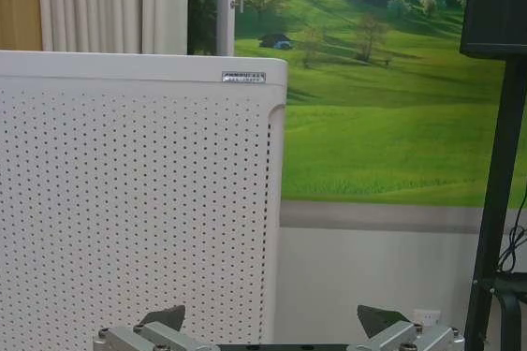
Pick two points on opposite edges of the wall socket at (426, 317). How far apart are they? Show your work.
Physical size ≈ 8.7 cm
Endpoints: (413, 317), (440, 317)
Size in the image = 440 - 413 = 27 px
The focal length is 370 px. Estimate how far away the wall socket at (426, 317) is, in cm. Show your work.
Depth = focal length · physical size / size in the image = 370 · 8.7 / 27 = 119.2 cm
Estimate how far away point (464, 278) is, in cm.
117.8
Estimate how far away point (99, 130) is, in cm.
61.5
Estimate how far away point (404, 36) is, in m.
1.05
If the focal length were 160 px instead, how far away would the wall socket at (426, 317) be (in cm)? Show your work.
Depth = focal length · physical size / size in the image = 160 · 8.7 / 27 = 51.6 cm
